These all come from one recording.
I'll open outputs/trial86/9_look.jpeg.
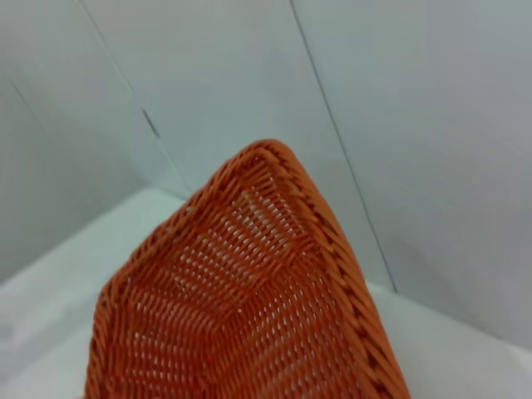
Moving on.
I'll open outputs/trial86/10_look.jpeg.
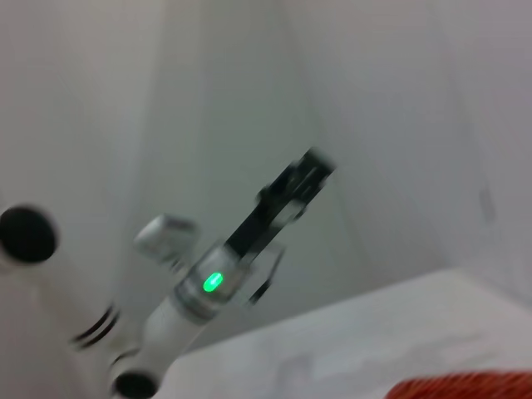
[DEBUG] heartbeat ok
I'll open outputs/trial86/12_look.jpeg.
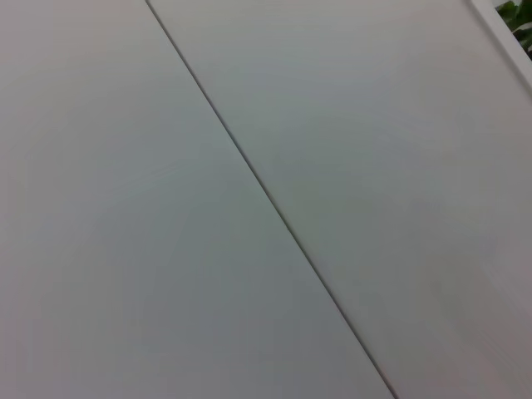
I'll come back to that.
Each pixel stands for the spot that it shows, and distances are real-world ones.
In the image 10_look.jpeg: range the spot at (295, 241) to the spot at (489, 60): 22 inches.
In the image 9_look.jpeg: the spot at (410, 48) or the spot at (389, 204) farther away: The spot at (389, 204).
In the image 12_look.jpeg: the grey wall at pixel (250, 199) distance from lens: 20 inches.
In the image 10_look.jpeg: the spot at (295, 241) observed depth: 41 inches.
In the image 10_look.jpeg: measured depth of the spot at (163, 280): 39 inches.
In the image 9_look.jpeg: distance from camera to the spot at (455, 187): 14 inches.
